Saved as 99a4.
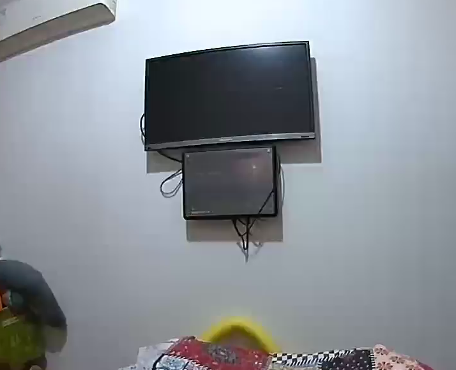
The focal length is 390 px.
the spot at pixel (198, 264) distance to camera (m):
1.70
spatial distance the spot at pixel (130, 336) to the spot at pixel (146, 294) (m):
0.23
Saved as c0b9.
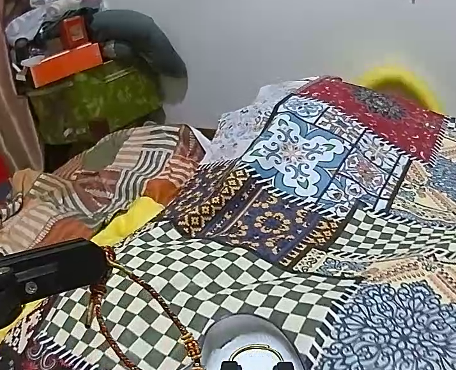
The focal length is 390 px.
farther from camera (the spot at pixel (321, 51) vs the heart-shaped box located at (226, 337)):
spot at pixel (321, 51)
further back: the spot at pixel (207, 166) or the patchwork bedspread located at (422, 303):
spot at pixel (207, 166)
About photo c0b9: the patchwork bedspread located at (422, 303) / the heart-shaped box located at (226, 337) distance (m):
0.16
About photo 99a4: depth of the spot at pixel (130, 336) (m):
1.74
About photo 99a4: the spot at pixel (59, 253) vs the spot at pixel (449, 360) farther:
spot at pixel (59, 253)
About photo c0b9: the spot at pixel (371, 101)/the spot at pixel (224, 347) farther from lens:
spot at pixel (371, 101)
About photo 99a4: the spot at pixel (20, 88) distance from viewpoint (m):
2.00
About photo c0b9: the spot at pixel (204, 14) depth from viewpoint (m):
1.54
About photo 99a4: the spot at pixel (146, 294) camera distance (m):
1.74
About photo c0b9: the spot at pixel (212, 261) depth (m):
0.37
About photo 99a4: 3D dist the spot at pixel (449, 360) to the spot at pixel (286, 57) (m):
1.52
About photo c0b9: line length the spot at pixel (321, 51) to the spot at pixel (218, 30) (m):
0.44
